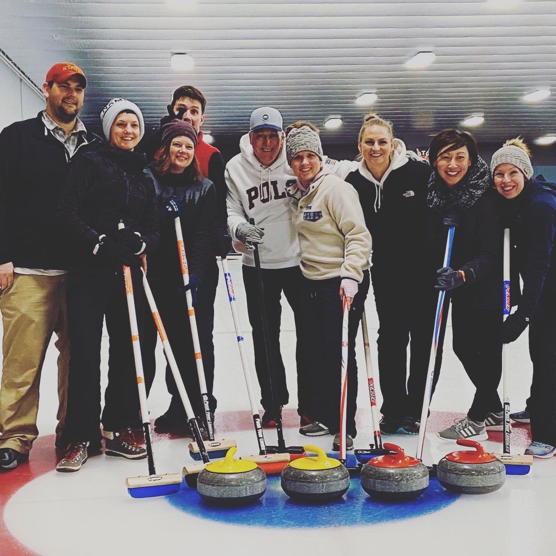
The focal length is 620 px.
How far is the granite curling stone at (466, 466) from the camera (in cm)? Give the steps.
Opposite edges: (436, 469), (505, 469)
Actual span ≈ 28.3 cm
Span in the image = 505 - 436 = 69 px
Distance from the camera = focal length · actual span / span in the image = 620 · 28.3 / 69 = 254.3 cm
